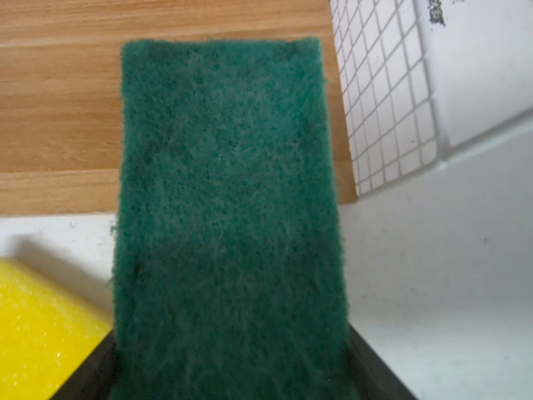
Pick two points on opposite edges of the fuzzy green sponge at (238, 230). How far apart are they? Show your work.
Physical size ≈ 6.5 cm
Edge pixels: (117, 230), (338, 230)
Size in the image = 338 − 117 = 221 px
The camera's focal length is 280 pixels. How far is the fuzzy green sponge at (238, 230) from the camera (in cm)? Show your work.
Distance from the camera = focal length × physical size / size in the image = 280 × 6.5 / 221 = 8.2 cm
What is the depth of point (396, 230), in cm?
15.7
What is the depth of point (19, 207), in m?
0.147
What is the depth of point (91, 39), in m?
0.172
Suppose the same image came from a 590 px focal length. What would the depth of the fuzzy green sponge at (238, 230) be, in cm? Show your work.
Distance from the camera = focal length × physical size / size in the image = 590 × 6.5 / 221 = 17.4 cm
